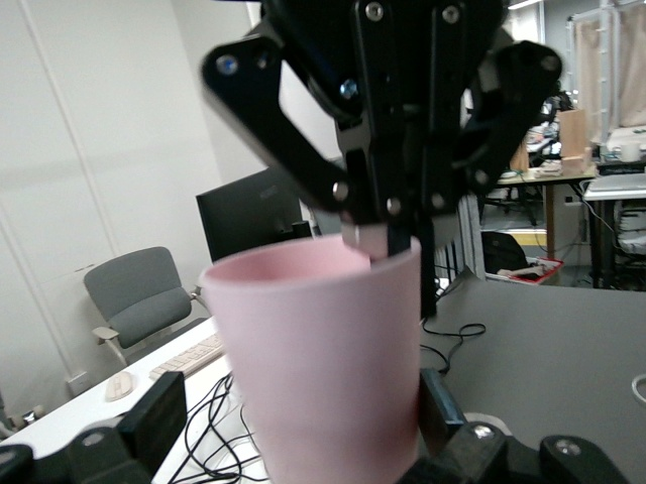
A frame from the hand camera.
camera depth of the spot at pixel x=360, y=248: 12.8 cm
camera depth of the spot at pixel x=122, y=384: 101.1 cm
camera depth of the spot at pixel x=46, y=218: 186.9 cm
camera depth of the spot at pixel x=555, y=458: 9.3 cm
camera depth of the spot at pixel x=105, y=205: 207.3 cm
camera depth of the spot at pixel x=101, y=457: 9.6 cm
